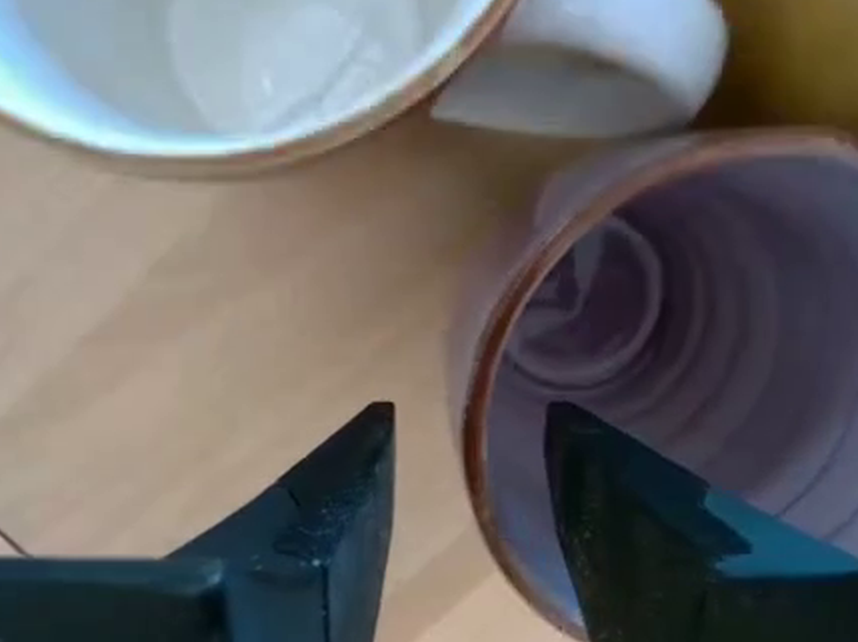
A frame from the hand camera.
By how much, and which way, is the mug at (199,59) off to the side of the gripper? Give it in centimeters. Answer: Left by 7.0 centimeters.
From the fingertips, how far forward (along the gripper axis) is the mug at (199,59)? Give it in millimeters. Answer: About 99 millimeters.
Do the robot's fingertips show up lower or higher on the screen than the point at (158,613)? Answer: Higher.
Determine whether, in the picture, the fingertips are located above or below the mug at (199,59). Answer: Below.
